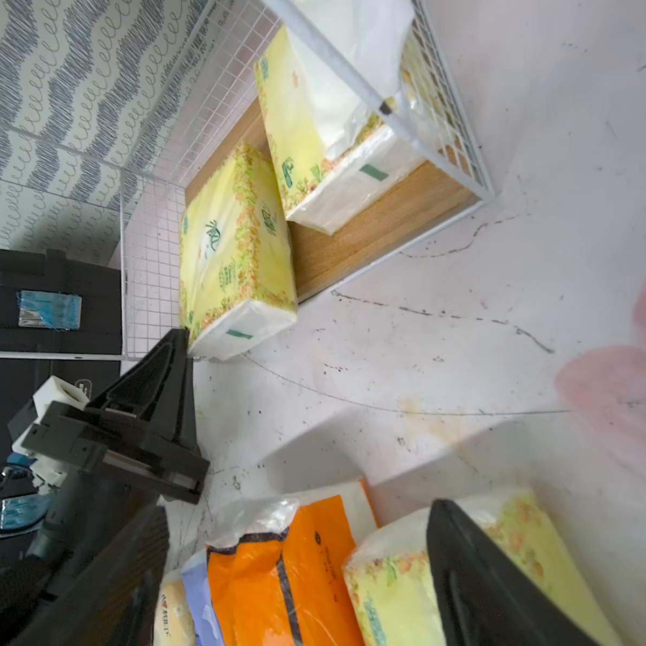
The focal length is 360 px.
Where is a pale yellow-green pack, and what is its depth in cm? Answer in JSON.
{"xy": [236, 250], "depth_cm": 24.0}
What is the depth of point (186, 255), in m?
0.294
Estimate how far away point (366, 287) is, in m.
0.241
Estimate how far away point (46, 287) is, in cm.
50.1
